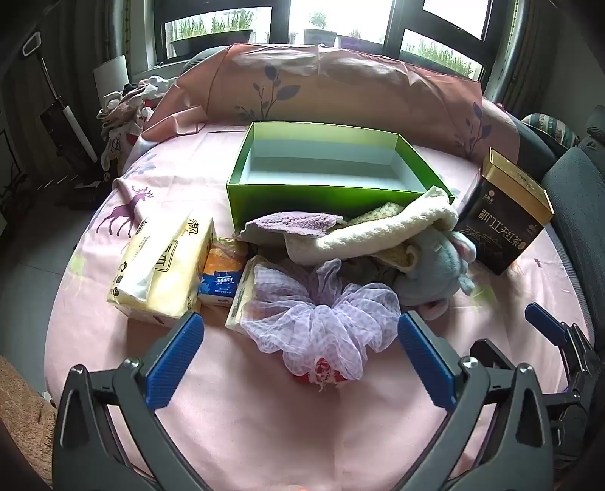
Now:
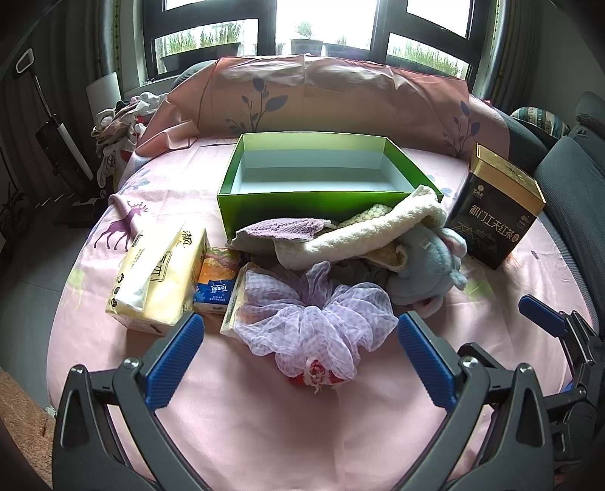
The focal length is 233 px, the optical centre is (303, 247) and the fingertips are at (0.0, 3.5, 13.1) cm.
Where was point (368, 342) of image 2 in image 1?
[376, 343]
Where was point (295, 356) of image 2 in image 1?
[305, 356]
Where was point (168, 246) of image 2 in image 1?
[173, 234]
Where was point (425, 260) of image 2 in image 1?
[435, 263]
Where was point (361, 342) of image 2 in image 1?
[369, 344]
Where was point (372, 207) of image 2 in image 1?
[384, 205]
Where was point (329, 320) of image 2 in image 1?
[341, 320]
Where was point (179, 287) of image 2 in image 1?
[184, 279]
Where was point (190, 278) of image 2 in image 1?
[195, 269]
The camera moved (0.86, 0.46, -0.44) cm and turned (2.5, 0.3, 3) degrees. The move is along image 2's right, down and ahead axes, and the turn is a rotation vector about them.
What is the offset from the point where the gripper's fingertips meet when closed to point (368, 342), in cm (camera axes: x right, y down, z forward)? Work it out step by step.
Match in image 1: (376, 343)
Lens distortion: too large to triangulate
Depth ~ 14.1 cm
Right of the camera ~ 4.3 cm
Down from the camera ~ 6.3 cm
From the fingertips = (right, down, depth) - fingertips = (4.3, 6.3, 14.1) - (0.0, 3.5, 13.1) = (4.3, 2.8, 1.0) cm
Between the fingers? no
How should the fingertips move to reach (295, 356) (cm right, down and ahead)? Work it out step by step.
Match in image 1: (305, 356)
Lens distortion: too large to triangulate
Depth ~ 12.9 cm
Right of the camera ~ -0.5 cm
Down from the camera ~ 6.6 cm
From the fingertips = (right, down, depth) - fingertips = (-0.5, 6.6, 12.9) - (0.0, 3.5, 13.1) = (-0.5, 3.1, -0.2) cm
Between the fingers? no
